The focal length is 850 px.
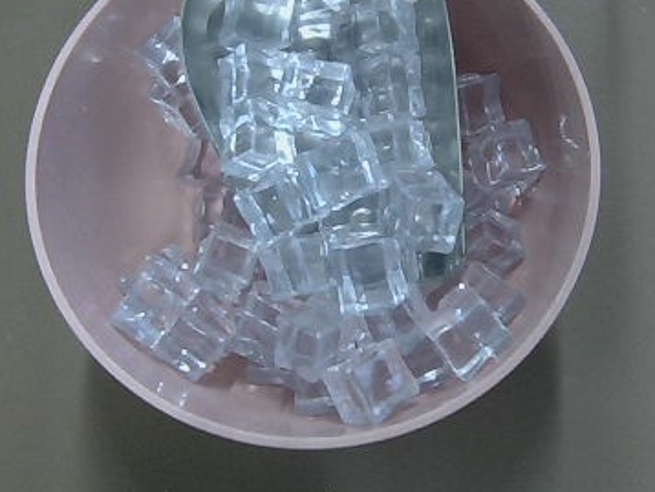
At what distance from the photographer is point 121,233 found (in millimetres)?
340

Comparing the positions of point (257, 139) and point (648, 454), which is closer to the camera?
point (257, 139)

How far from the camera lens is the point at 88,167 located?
326 millimetres

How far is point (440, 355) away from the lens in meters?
0.294

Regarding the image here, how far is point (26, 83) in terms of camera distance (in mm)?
412

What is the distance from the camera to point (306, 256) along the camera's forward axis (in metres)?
0.297

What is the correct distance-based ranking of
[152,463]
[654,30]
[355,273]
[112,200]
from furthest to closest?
[654,30] > [152,463] > [112,200] > [355,273]

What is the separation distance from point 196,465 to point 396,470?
0.275 feet

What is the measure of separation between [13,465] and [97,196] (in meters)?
0.126

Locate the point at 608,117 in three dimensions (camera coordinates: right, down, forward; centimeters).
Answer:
(13.2, -6.0, 38.9)

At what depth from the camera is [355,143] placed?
299mm

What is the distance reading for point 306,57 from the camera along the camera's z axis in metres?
0.309

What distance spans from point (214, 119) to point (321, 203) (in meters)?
0.052

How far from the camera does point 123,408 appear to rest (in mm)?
370

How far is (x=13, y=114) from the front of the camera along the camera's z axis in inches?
16.09

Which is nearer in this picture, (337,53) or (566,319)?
(337,53)

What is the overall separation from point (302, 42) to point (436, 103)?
5.5 cm

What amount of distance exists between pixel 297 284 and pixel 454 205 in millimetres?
61

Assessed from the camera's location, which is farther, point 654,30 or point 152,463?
point 654,30

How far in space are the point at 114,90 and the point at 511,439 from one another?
0.216 metres

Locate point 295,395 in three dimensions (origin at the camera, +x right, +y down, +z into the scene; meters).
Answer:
(-0.012, 0.056, 0.318)

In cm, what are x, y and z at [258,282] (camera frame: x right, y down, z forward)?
(-2.6, 1.4, 32.0)

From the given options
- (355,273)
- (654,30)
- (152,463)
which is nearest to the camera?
(355,273)
